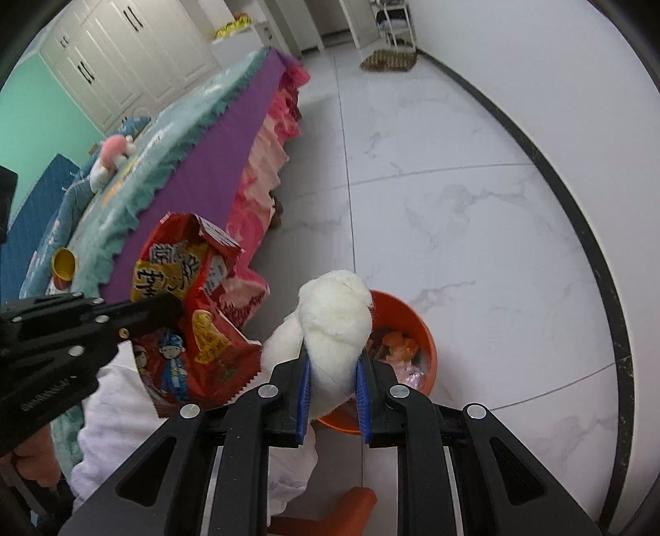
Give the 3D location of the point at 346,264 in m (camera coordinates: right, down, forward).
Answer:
(0.052, -0.045, 0.765)

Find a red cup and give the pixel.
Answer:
(64, 264)

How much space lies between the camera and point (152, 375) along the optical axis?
0.112 metres

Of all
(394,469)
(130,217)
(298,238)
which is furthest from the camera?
(298,238)

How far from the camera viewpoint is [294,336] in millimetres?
135

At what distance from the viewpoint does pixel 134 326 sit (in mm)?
101

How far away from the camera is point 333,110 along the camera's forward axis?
4.095 ft

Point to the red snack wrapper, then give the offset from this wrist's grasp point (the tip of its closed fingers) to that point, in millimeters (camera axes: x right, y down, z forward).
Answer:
[186, 313], offset (-83, -17, 0)

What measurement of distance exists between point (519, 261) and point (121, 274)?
90.6 centimetres

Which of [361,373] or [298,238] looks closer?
[361,373]

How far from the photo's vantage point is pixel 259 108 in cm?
70.3

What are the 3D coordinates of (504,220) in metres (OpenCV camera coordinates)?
(0.560, -0.187, 0.660)

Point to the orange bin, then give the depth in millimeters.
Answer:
(417, 322), 373 millimeters

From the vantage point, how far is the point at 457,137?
2.893ft

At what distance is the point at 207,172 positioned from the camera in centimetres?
46.2

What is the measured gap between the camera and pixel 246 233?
629 mm

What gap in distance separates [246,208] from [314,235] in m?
0.293

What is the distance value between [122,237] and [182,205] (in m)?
0.143

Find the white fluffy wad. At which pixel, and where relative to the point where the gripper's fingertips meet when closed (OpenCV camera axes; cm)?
[334, 322], offset (0.1, -1.7, -1.4)

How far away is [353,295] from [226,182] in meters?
0.522

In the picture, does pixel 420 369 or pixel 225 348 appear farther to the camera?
pixel 420 369
